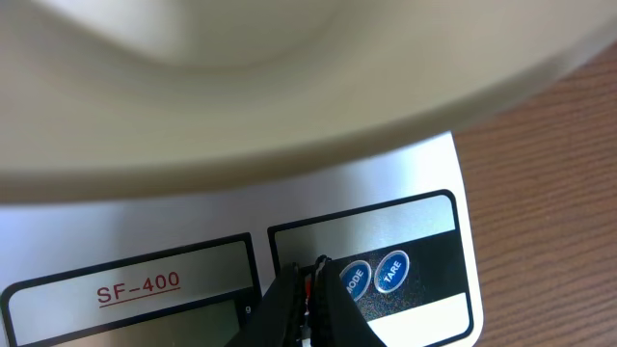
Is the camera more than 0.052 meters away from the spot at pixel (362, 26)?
yes
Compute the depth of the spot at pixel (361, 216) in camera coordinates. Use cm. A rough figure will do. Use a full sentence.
The camera is separated from the spot at pixel (361, 216) by 10 centimeters.
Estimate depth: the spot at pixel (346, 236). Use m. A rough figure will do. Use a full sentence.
The estimated depth of the spot at pixel (346, 236) from the camera is 0.10 meters.
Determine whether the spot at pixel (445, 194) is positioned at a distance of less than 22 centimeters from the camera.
yes
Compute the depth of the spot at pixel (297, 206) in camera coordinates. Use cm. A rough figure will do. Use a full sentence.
The spot at pixel (297, 206) sits 10 centimeters from the camera.
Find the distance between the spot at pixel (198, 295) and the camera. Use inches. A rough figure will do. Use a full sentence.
From the viewpoint of this photo, the spot at pixel (198, 295) is 4 inches away.
